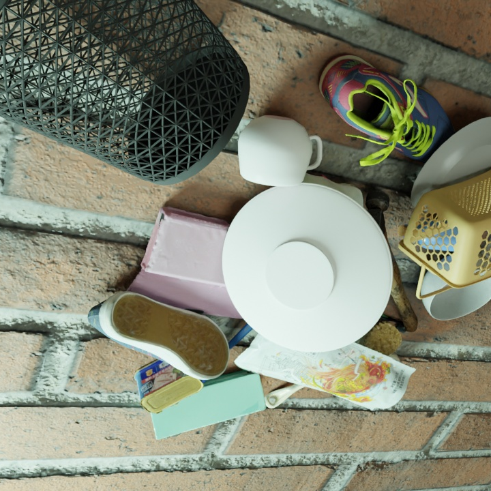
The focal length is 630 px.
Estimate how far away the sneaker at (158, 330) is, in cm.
90.5
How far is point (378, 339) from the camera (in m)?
1.07
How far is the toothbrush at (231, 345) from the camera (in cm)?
98.3
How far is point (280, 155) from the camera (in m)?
0.73
